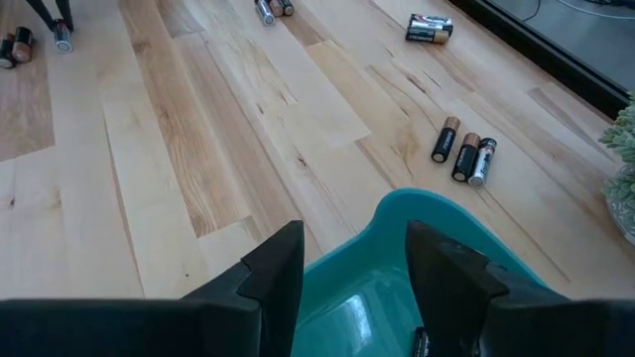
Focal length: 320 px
Where does the silver battery located at column 265, row 16 sit laterally compared with the fingertips? Tell me briefly. 8.2 centimeters left.
Is the gap between the fingertips and the dark battery located at column 461, row 172 smaller than 10 centimeters? no
alignment move for the teal bin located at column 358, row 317? Answer in a sentence. The move is 1.2 centimeters right and 10.1 centimeters down.
How far past the fingertips, in the pointing direction, is the silver battery located at column 265, row 16? Tell me briefly. Close to 33.9 centimeters.
